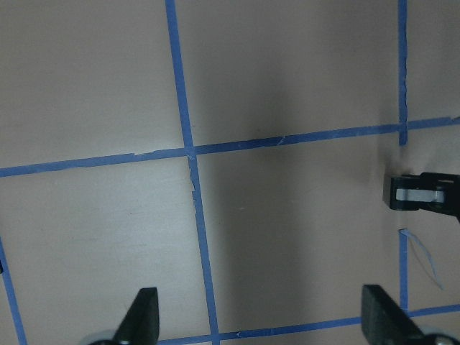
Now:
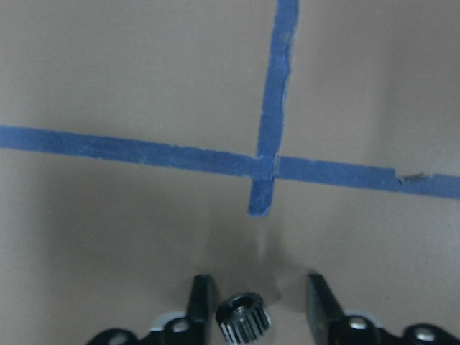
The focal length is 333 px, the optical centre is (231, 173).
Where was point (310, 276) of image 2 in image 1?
[426, 164]
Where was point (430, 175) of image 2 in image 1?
out of view
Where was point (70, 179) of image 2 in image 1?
[330, 148]
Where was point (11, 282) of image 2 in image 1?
[309, 195]
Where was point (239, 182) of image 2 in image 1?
[394, 134]
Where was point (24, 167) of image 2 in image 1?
[312, 147]
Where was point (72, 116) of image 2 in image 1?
[329, 124]
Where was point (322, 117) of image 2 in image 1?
[421, 103]
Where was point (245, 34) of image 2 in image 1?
[389, 80]
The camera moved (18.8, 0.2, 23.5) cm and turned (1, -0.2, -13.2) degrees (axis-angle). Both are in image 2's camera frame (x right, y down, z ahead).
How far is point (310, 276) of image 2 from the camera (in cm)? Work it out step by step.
Match in image 1: (426, 164)
Lens distortion: small
With the camera's turn undone = (426, 164) rotated by (-1, 0.2, 13.2) degrees = (424, 215)
Disparity in x = 424 − 310 = 114 px
Pixels from centre = 424 − 231 = 193 px
Depth = (focal length × move right − pixels from centre × move ahead) / disparity = (333 × 18.8 − 193 × 23.5) / 114 = (6260.4 − 4535.5) / 114 = 1724.9 / 114 = 15.1 cm
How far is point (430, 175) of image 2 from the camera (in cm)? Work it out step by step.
Match in image 1: out of view, so can't triangulate
Depth by eye ≈ 14.3 cm
